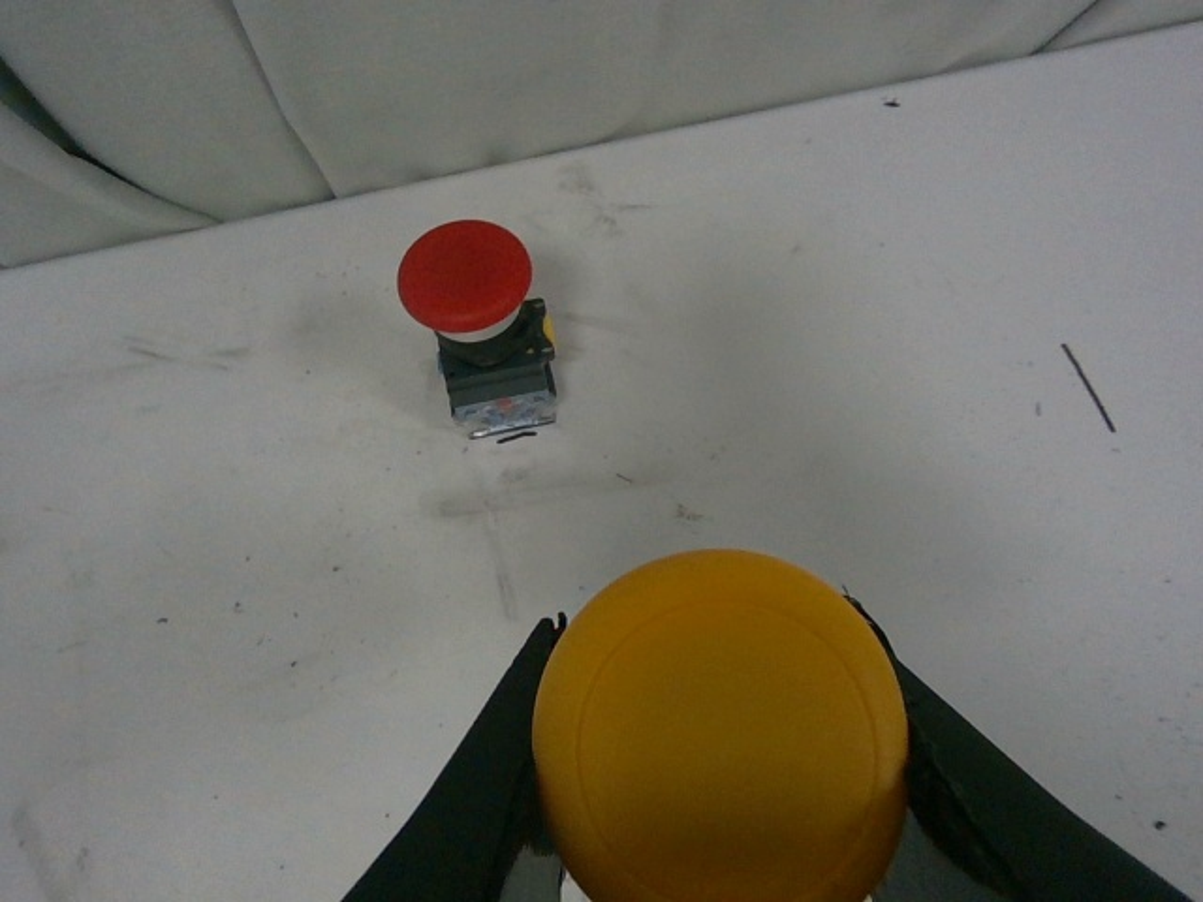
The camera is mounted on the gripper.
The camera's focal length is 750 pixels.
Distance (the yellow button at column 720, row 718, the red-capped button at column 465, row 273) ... 17.0cm.
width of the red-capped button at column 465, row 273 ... 3.8cm.
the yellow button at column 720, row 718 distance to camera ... 7.1cm.
